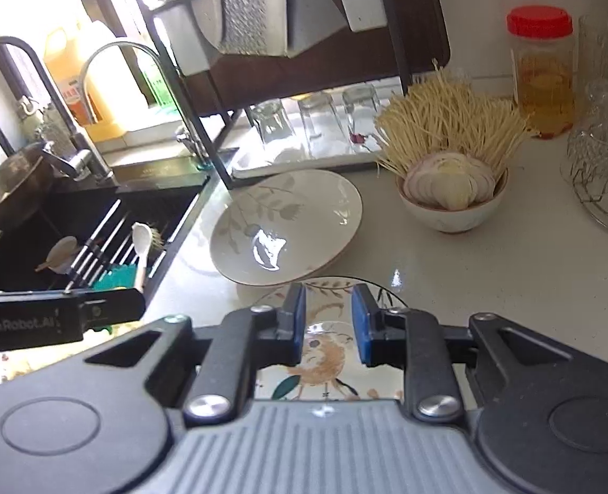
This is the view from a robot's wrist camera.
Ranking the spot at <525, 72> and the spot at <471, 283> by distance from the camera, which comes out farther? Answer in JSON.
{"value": "spot at <525, 72>"}
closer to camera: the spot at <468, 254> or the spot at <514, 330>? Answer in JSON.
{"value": "spot at <514, 330>"}
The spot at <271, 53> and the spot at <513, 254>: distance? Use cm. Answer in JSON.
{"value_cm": 35.0}
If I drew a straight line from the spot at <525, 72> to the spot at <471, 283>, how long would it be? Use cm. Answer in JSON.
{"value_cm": 29.4}
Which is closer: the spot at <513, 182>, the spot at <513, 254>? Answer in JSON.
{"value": "spot at <513, 254>"}
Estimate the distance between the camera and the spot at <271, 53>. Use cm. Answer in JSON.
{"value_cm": 42.0}
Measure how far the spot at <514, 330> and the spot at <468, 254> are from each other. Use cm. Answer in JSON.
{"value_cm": 31.7}
